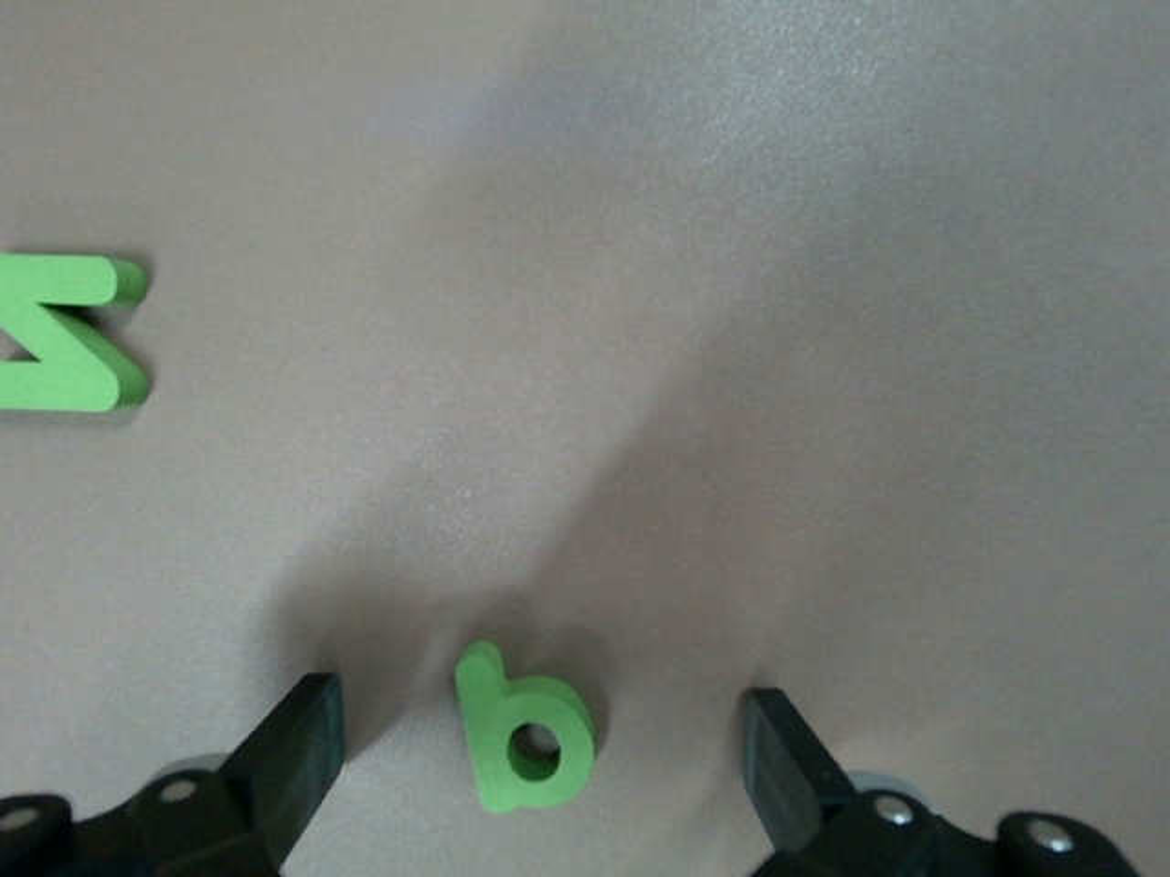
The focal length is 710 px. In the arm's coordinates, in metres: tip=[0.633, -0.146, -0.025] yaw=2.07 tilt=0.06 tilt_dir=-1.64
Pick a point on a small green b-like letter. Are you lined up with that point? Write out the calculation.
Small green b-like letter: pixel (521, 726)
Spot straight below the gripper: (546, 714)
Offset right in the image: about -0.002 m
Offset up in the image: about 0.007 m
Image right, in the arm's axes = (cos(yaw), sin(yaw)) = (cos(2.07), sin(2.07)) = (-0.479, 0.878)
Image up, in the arm's axes = (-sin(yaw), cos(yaw)) = (-0.878, -0.479)
Move = offset right * image right + offset up * image up = -0.002 * (-0.479, 0.878) + 0.007 * (-0.878, -0.479) = (-0.005, -0.005) m
New position = tip + move = (0.633, -0.146) + (-0.005, -0.005) = (0.628, -0.151) m
Distance to move = sqrt((-0.005)^2 + (-0.005)^2) = 0.007 m
Lined up (within 0.02 m)? 0.007 < 0.02, so yes
